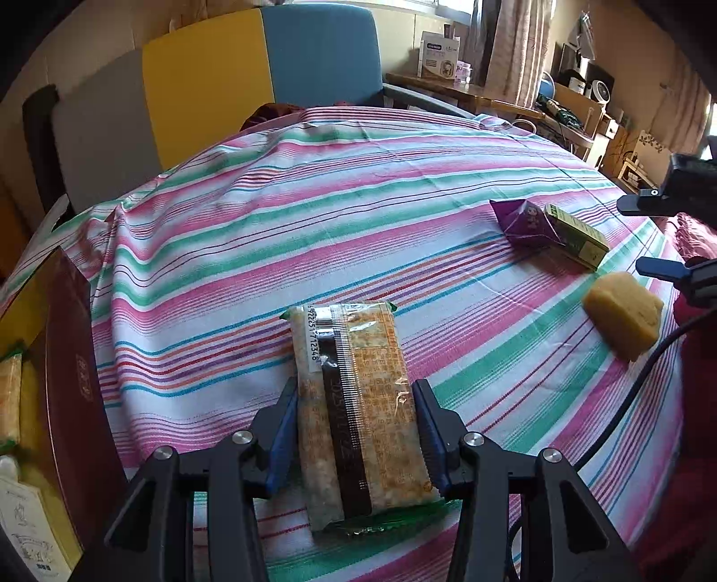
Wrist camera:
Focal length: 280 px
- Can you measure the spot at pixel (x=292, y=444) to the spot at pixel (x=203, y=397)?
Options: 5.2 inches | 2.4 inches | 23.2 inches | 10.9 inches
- 2.4 inches
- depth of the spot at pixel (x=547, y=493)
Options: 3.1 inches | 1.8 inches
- 1.8 inches
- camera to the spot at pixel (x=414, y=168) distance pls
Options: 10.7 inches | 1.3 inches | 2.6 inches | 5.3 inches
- 10.7 inches
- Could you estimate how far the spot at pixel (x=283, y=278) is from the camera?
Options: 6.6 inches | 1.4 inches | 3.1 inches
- 6.6 inches
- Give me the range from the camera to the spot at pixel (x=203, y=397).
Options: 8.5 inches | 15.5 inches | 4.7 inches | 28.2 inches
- 4.7 inches
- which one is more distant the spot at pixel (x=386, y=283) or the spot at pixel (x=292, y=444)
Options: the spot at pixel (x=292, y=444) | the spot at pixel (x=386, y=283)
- the spot at pixel (x=386, y=283)
